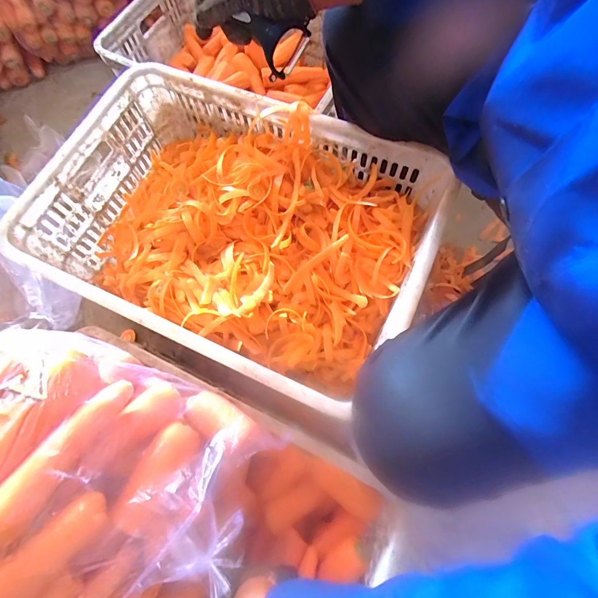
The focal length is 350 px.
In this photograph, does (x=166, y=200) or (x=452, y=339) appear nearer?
(x=452, y=339)

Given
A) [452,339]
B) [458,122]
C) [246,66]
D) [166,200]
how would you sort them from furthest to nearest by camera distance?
[246,66]
[166,200]
[458,122]
[452,339]

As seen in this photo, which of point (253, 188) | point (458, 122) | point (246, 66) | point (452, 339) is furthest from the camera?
point (246, 66)

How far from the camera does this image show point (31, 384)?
352 millimetres

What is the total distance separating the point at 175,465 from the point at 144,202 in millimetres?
527

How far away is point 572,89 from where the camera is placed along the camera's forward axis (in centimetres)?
20.4

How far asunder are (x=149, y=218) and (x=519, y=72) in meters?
0.601

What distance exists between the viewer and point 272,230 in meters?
0.616

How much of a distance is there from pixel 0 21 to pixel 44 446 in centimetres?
141.6

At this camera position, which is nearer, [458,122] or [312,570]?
[458,122]

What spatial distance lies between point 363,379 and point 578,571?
172mm

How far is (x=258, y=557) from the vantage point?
499 mm

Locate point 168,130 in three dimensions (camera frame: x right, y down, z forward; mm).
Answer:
(-287, -371, 742)

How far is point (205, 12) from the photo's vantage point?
350mm

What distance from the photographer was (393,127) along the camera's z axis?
18.39 inches

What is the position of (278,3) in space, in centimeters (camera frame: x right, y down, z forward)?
(-2.0, -29.8, 33.6)

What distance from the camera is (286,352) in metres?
0.594

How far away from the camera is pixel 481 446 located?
0.840ft

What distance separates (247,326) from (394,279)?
254mm

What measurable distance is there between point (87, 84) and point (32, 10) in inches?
8.32

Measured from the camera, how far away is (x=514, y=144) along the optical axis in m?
0.279

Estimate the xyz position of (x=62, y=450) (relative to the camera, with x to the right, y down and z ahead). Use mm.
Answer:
(-226, 144, 336)

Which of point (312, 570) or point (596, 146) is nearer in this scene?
point (596, 146)
